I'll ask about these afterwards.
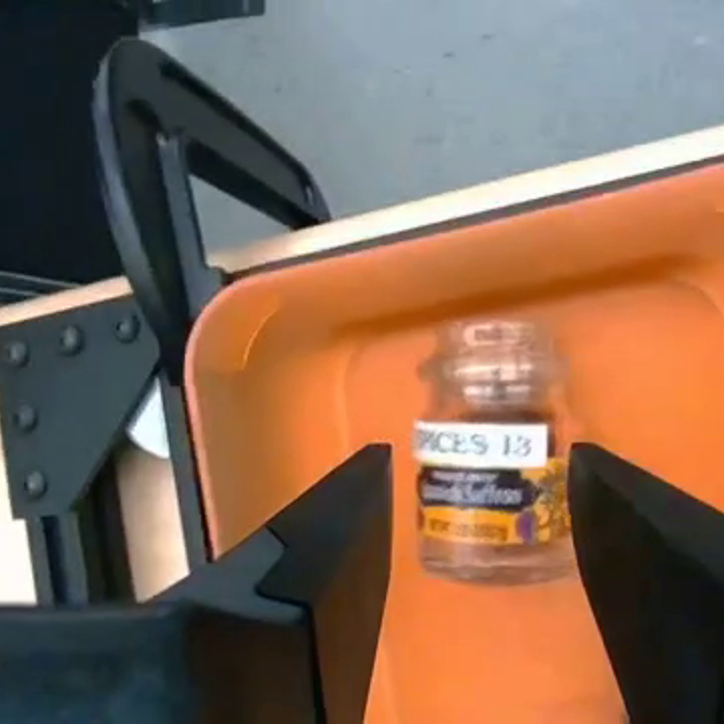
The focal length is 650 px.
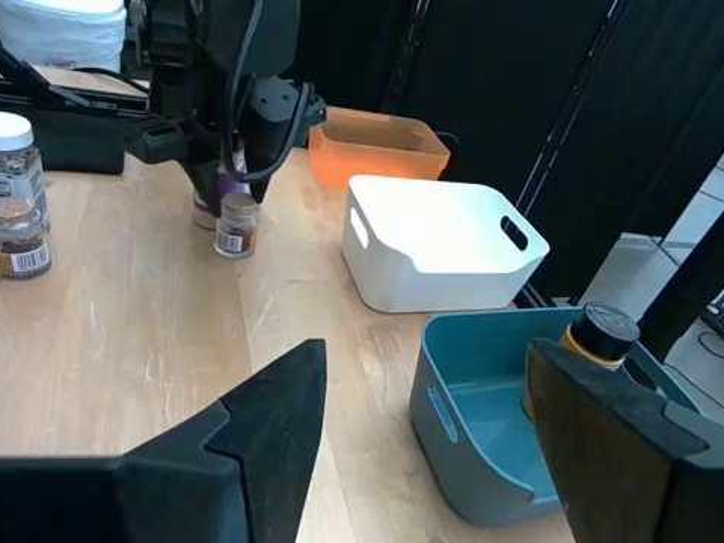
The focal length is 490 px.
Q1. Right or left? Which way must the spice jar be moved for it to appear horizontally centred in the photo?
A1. right

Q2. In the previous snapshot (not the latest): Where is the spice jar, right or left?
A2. right

